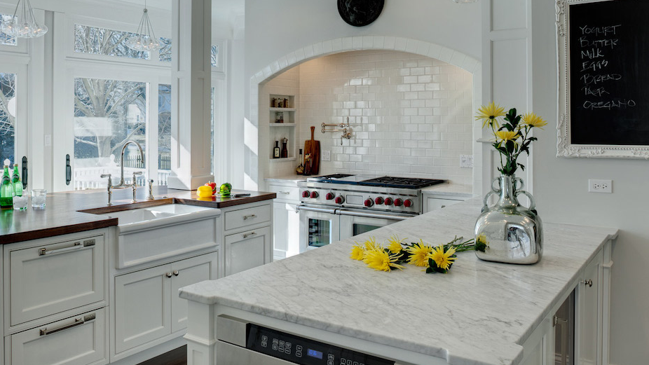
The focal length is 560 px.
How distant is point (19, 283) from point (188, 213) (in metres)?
1.30

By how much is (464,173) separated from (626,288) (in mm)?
2526

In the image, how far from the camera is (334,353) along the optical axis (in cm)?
152

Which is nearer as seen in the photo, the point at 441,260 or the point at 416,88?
the point at 441,260

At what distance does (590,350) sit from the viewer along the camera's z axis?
8.71 ft

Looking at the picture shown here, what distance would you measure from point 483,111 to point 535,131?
3.93ft

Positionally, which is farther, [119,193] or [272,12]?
[272,12]

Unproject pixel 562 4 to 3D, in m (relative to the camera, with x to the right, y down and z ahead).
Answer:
(1.29, -0.97, 3.08)

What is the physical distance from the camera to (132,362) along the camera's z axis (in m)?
3.45

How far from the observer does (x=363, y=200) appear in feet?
17.2

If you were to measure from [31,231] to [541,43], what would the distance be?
2902mm

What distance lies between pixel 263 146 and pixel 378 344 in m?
4.69

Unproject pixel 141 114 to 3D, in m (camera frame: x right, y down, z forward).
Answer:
(-2.16, -0.80, 6.46)

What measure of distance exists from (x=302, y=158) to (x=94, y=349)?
373 cm

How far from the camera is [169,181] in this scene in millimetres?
4818

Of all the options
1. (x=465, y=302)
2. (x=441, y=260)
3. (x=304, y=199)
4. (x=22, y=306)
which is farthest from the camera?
(x=304, y=199)

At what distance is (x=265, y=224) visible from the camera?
4541 millimetres

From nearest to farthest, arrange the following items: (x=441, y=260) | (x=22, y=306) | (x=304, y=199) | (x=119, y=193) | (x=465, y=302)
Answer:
(x=465, y=302), (x=441, y=260), (x=22, y=306), (x=119, y=193), (x=304, y=199)

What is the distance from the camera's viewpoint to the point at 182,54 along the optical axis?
4664mm

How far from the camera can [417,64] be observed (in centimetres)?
570

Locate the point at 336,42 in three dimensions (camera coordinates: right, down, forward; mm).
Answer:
(110, -1365, 5425)

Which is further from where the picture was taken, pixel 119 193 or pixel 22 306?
pixel 119 193

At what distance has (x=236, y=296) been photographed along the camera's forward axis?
5.66 ft
